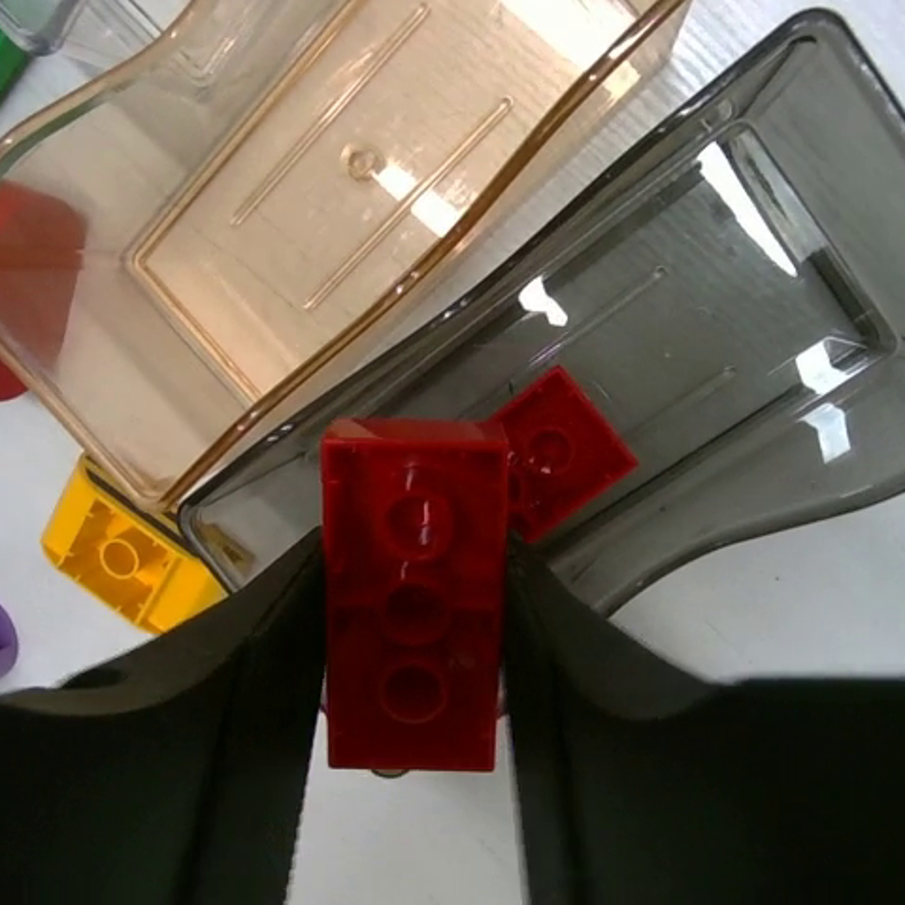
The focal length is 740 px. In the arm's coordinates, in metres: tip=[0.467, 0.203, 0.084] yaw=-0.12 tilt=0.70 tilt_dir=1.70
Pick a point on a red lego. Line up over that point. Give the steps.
Red lego: pixel (566, 453)
Going straight down, the gripper lands at: (416, 545)
Gap right in the picture ≈ 0.027 m
Gap up in the picture ≈ 0.011 m
Picture right, in the arm's axes = (cos(yaw), sin(yaw)) = (cos(-0.12), sin(-0.12)) = (0.993, -0.120)
Picture up, in the arm's axes = (-sin(yaw), cos(yaw)) = (0.120, 0.993)
Move = gap right × picture right + gap up × picture up = 0.027 × (0.993, -0.120) + 0.011 × (0.120, 0.993) = (0.028, 0.008) m
Goal = tip + move = (0.467, 0.203) + (0.028, 0.008) = (0.495, 0.211) m
Length of the move = √(0.028² + 0.008²) = 0.029 m
Lined up before the move (within 0.02 m)? 0.029 ≥ 0.02, so no
